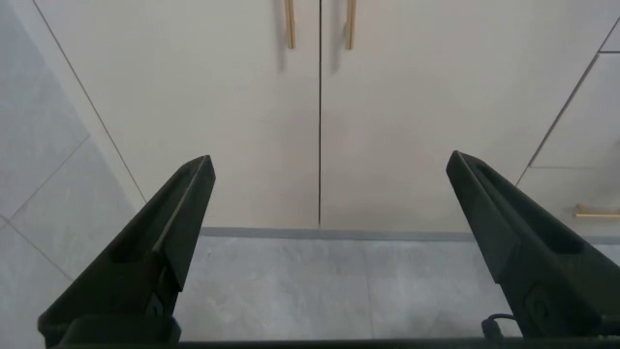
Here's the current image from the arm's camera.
The distance between the lens and the double cabinet doors at pixel [320, 106] is 0.51 m.
The surface at [488, 33] appears at a camera distance of 0.42 m.
Measured in 3D, the distance from the double cabinet doors at pixel [320, 106] to the surface at [488, 33] is 0.26 m.
The distance between the lens and the surface at [257, 188] is 0.65 m.
